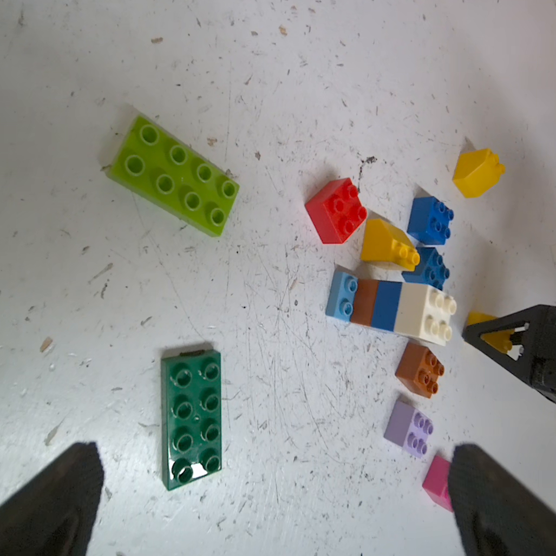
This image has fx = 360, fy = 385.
Does a 5 cm opening suffice to grasp the dark green plate across its width? (Y/N)
Answer:
Y
